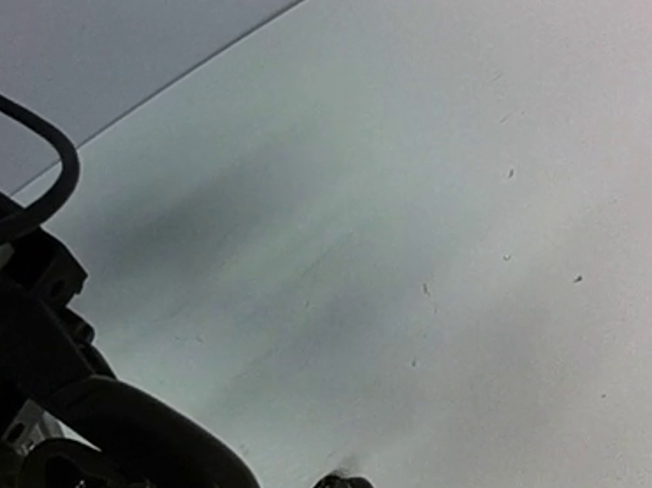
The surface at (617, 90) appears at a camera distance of 18 inches.
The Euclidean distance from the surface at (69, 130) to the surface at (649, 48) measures 22 inches.
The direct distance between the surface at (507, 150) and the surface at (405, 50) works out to 6 inches.
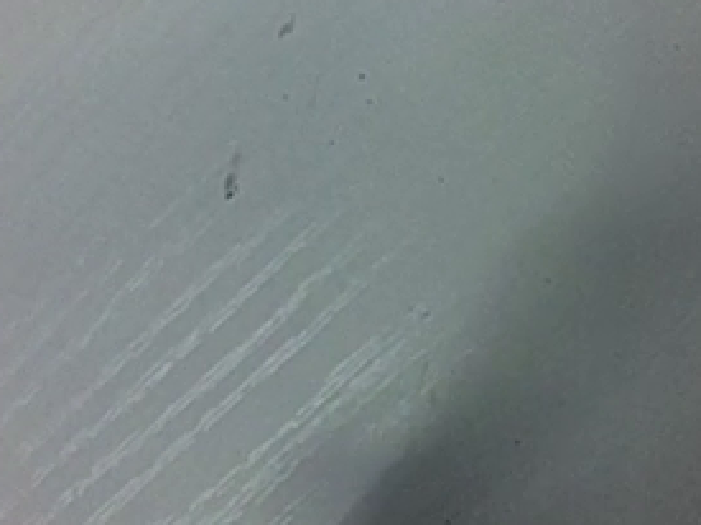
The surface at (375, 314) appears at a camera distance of 4 inches.
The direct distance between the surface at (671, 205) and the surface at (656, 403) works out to 1 inch.
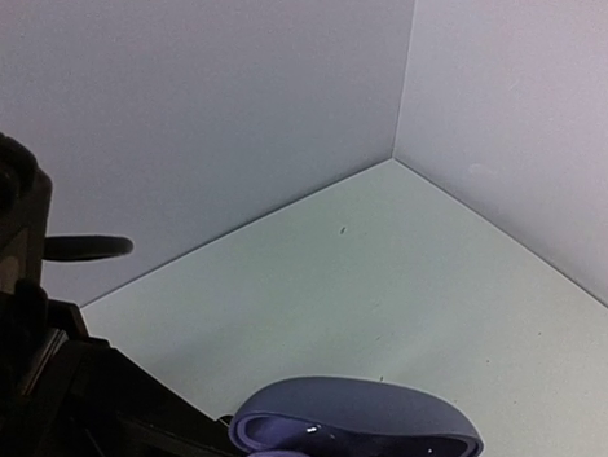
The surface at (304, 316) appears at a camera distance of 20 inches.
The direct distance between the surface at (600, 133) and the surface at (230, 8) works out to 18 inches.
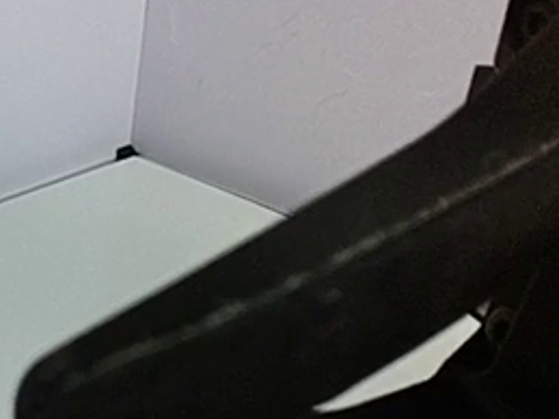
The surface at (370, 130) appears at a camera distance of 35 inches.
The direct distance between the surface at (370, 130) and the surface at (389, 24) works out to 5 inches.
